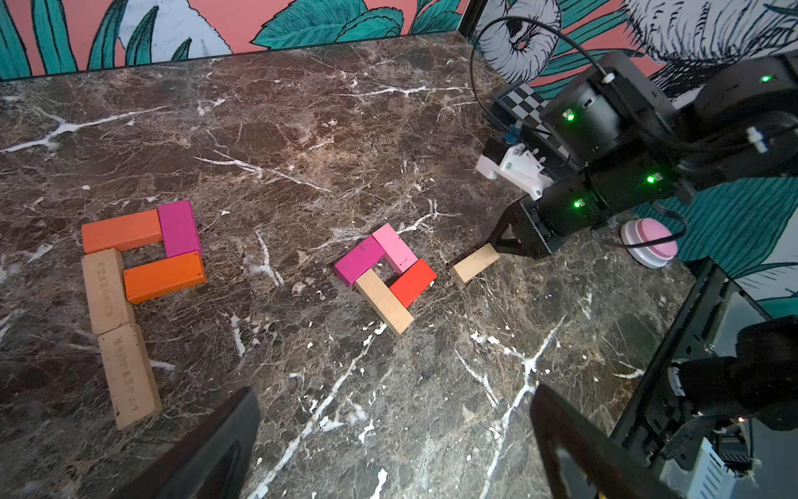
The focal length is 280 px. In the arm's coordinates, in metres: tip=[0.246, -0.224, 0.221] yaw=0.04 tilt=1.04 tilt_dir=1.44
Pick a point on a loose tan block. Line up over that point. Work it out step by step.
Loose tan block: at (474, 265)
Going straight down, the gripper lands at: (333, 416)
Error right in the image ≈ 0.169 m
Error up in the image ≈ 0.162 m
Image right, in the arm's axes = (cos(yaw), sin(yaw)) = (cos(0.04), sin(0.04)) = (0.999, 0.040)
Image up, in the arm's axes = (-sin(yaw), cos(yaw)) = (-0.040, 0.999)
Move = error right × image right + error up × image up = 0.169 × (0.999, 0.040) + 0.162 × (-0.040, 0.999) = (0.162, 0.169) m
New position = tip + move = (0.246, -0.224) + (0.162, 0.169) = (0.408, -0.055) m
Length of the move = √(0.162² + 0.169²) = 0.234 m
Already lined up (within 0.02 m)? 0.234 ≥ 0.02, so no
